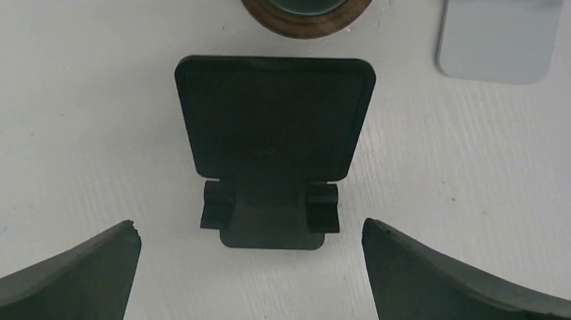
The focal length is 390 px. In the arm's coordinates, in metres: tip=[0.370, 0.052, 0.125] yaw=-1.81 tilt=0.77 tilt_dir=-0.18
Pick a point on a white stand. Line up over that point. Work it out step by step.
White stand: pixel (498, 34)
Going straight down, the gripper lands at: (256, 209)
Gap right in the image ≈ 0.144 m
Gap up in the image ≈ 0.096 m
Image right, in the arm's axes = (cos(yaw), sin(yaw)) = (cos(-1.81), sin(-1.81)) = (-0.237, -0.972)
Image up, in the arm's axes = (-sin(yaw), cos(yaw)) = (0.972, -0.237)
Move = gap right × image right + gap up × image up = 0.144 × (-0.237, -0.972) + 0.096 × (0.972, -0.237) = (0.059, -0.163) m
Target = tip + move = (0.370, 0.052) + (0.059, -0.163) = (0.429, -0.111) m
Distance to move = √(0.059² + (-0.163)²) = 0.173 m
Lined up already (within 0.02 m)? 0.173 ≥ 0.02, so no
